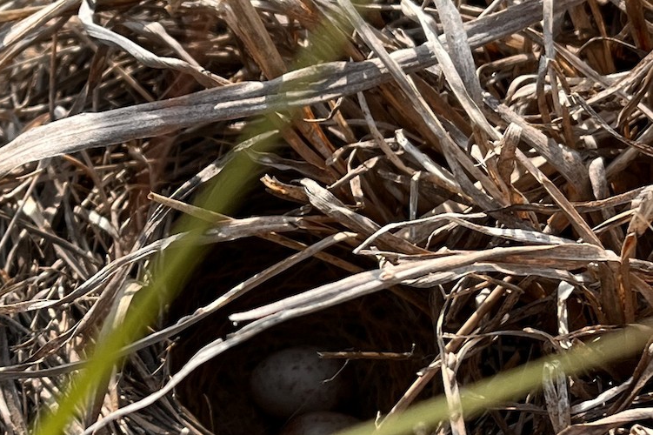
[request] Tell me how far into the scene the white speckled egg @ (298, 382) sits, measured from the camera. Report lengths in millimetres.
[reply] 307
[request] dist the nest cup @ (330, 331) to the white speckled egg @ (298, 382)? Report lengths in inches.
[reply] 0.6
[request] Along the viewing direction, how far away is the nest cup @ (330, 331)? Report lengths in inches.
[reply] 12.5
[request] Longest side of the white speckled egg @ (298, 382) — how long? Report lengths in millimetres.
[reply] 20
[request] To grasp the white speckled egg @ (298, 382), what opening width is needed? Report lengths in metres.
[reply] 0.013
